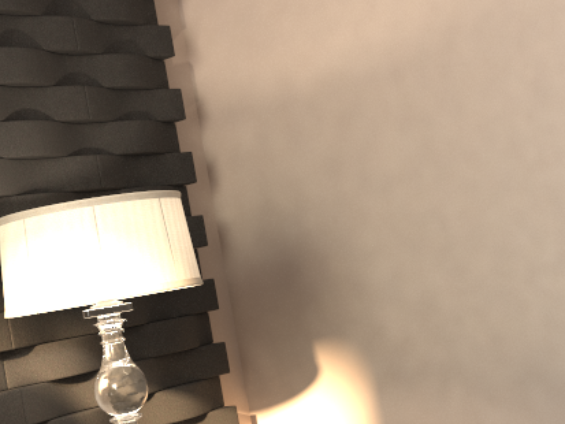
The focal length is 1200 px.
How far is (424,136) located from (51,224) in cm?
120

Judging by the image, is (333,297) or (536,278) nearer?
(536,278)

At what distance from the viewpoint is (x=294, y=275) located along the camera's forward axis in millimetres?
3745

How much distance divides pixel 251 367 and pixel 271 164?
2.17 feet

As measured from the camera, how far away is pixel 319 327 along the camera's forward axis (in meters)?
3.70

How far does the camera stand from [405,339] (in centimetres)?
350

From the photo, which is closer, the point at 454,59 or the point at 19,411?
the point at 19,411

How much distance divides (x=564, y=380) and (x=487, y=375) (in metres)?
0.23

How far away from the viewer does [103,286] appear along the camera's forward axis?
265cm

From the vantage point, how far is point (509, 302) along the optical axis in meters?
3.28

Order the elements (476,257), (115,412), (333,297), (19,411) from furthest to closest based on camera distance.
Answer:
(333,297)
(476,257)
(19,411)
(115,412)

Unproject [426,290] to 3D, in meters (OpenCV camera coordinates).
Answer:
(0.41, 0.23, 3.44)

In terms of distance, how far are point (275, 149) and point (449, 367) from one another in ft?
2.89

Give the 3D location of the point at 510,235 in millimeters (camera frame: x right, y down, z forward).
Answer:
(626, 65, 3260)

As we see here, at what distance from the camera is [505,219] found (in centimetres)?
327

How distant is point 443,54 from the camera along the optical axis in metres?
3.36

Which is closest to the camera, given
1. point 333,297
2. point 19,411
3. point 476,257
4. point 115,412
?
point 115,412

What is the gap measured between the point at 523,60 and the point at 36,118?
133cm

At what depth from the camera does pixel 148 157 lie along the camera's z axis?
12.0 feet

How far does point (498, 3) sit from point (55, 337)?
1.50m

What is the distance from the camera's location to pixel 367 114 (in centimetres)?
353

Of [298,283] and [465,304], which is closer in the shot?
[465,304]

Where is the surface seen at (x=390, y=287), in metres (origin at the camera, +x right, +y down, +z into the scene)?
(0.32, 0.22, 3.52)
